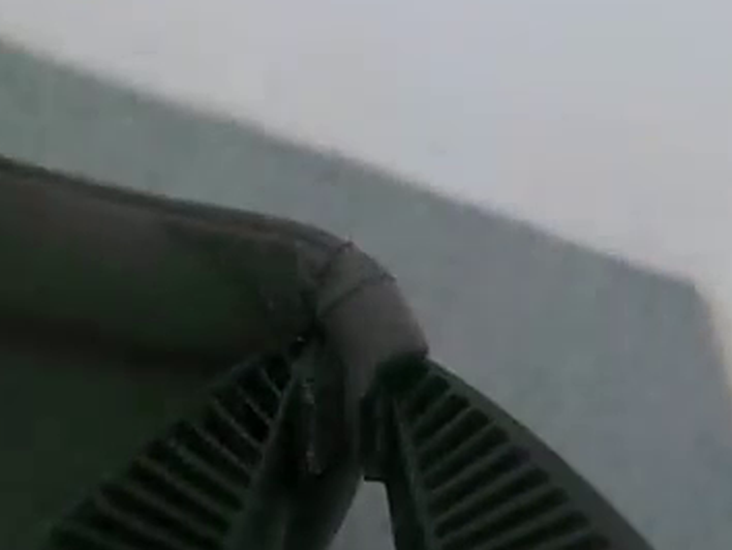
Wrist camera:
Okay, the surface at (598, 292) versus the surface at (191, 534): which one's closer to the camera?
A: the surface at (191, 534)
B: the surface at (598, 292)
A: the surface at (191, 534)
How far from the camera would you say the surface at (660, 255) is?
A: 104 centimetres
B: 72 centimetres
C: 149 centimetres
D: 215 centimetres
B: 72 centimetres
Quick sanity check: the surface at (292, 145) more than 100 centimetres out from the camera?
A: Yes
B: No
B: No
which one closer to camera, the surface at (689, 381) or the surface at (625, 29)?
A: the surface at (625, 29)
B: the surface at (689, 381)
A: the surface at (625, 29)
